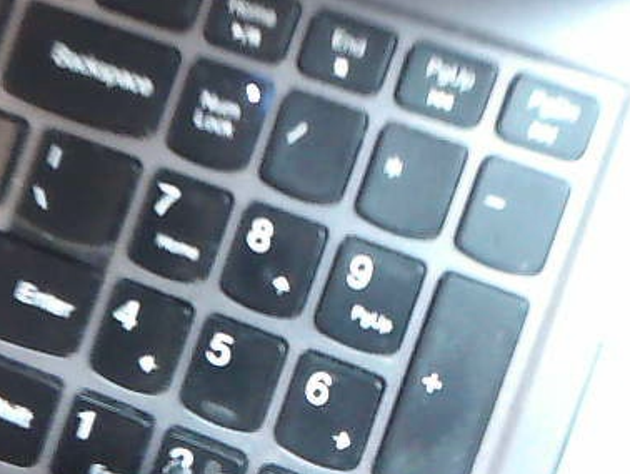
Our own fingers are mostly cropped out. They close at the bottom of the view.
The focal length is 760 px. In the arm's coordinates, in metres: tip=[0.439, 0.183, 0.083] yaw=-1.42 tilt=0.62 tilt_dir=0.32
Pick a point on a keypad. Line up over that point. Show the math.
Keypad: at (284, 324)
Spot straight below the gripper: (219, 421)
Error right in the image ~ 0.009 m
Error up in the image ~ 0.015 m
Image right, in the arm's axes = (cos(yaw), sin(yaw)) = (cos(-1.42), sin(-1.42)) = (0.150, -0.989)
Image up, in the arm's axes = (-sin(yaw), cos(yaw)) = (0.989, 0.150)
Move = error right * image right + error up * image up = 0.009 * (0.150, -0.989) + 0.015 * (0.989, 0.150) = (0.016, -0.007) m
New position = tip + move = (0.439, 0.183) + (0.016, -0.007) = (0.455, 0.176) m
Length of the move = sqrt(0.016**2 + (-0.007)**2) = 0.017 m
Lined up before the move (within 0.02 m)? 0.017 < 0.02, so yes
